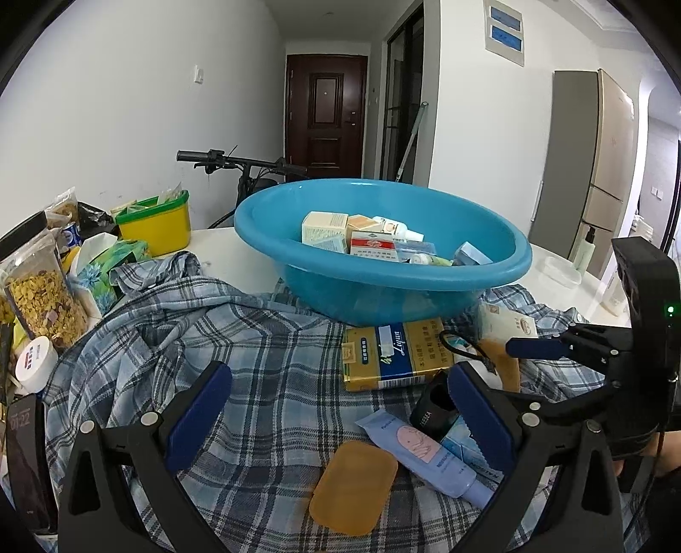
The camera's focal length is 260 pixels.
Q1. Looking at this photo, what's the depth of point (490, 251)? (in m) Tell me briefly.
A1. Around 0.299 meters.

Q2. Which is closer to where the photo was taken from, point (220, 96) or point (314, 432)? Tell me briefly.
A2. Point (314, 432).

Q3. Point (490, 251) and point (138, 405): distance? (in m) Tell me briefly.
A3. Just about 0.410 meters.

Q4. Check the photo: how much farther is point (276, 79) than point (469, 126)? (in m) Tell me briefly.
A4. Depth difference is 1.158 meters.

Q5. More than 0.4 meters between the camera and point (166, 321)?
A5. no

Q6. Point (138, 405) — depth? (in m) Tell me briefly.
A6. Maybe 0.141 meters.

